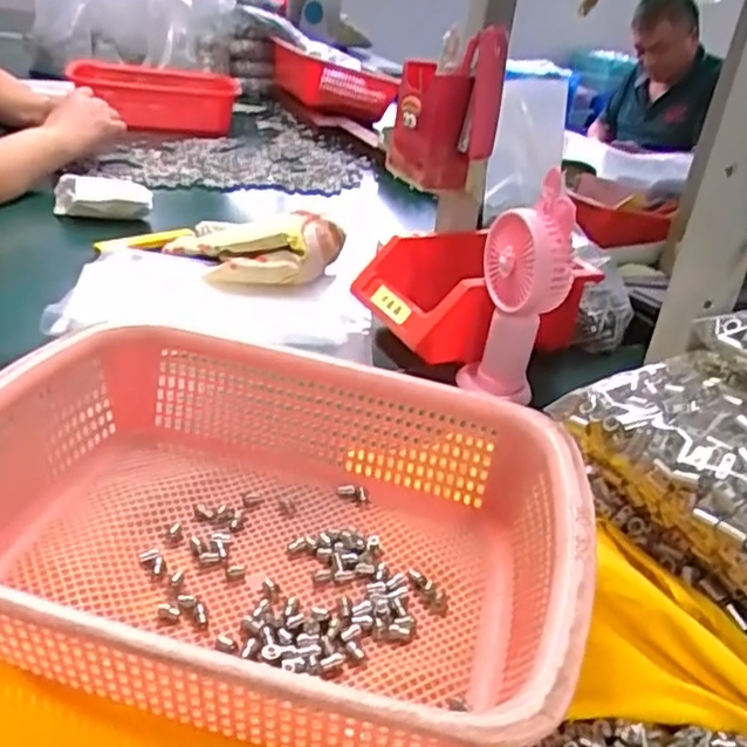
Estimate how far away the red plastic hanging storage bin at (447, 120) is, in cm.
67.0
